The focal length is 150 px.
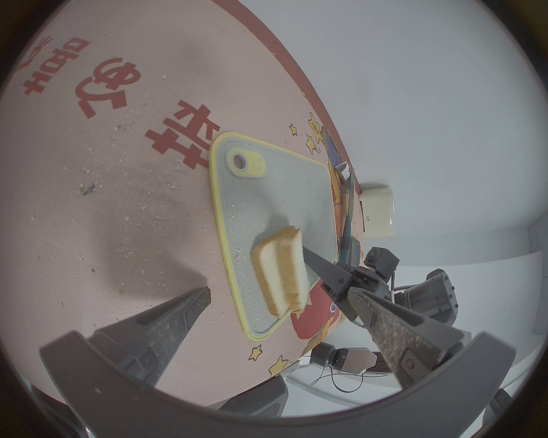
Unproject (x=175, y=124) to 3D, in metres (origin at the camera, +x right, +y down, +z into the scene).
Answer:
(-0.071, -0.067, 0.081)

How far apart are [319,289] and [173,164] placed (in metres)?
0.267

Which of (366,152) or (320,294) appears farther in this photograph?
(366,152)

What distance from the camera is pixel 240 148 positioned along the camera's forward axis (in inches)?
4.85

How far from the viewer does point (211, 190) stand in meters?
0.103

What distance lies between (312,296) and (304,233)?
108mm

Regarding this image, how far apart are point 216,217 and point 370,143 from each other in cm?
56.3

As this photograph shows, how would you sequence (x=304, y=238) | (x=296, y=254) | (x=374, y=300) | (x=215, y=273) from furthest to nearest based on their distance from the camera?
(x=304, y=238), (x=296, y=254), (x=215, y=273), (x=374, y=300)

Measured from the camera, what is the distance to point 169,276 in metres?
0.078

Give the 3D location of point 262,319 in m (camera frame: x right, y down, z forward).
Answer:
(-0.014, 0.102, 0.133)

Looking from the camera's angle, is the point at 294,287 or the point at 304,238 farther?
the point at 304,238

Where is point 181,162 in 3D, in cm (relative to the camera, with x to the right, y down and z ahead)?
(-6.4, -3.8, 8.7)

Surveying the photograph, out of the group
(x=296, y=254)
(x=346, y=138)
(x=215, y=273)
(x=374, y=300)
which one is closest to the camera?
(x=374, y=300)

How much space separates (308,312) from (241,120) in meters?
0.270

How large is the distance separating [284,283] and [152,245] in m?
0.118

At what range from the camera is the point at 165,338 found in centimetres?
4.7

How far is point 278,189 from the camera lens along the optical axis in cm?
16.1

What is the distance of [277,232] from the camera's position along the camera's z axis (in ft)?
0.512

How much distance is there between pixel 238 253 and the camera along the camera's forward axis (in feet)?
0.388

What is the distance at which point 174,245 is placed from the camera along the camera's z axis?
8.2cm

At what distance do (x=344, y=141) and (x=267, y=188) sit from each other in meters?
0.466

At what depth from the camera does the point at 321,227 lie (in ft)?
0.803

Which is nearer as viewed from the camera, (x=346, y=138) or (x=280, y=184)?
(x=280, y=184)
